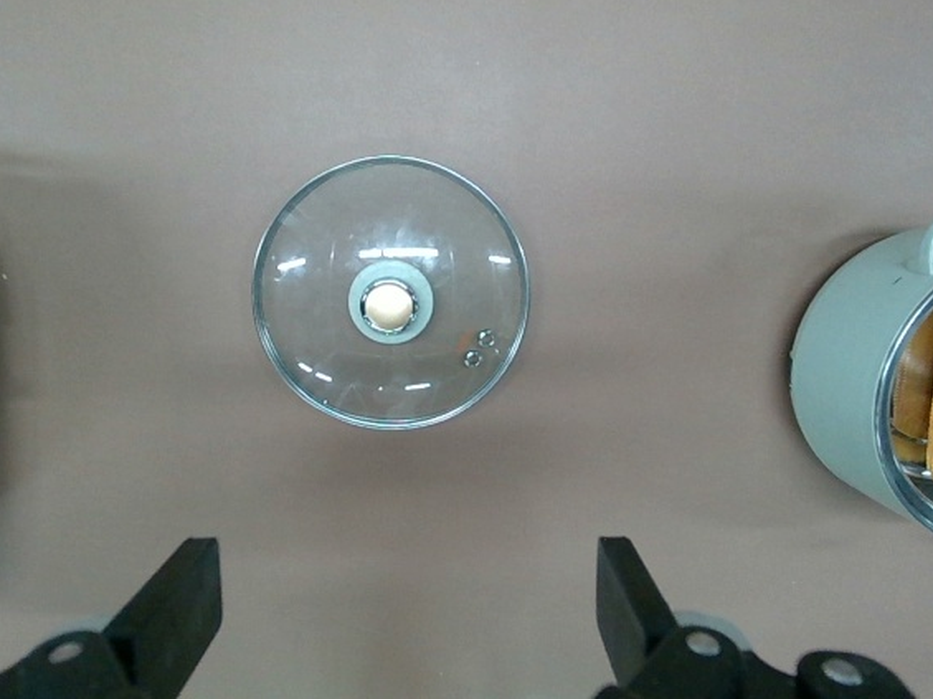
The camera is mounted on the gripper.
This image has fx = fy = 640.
In the end effector's own frame, reaching the lid at column 392, row 290 takes a move of 1.5 inches to the left, 1.8 inches up and 14.1 inches forward.
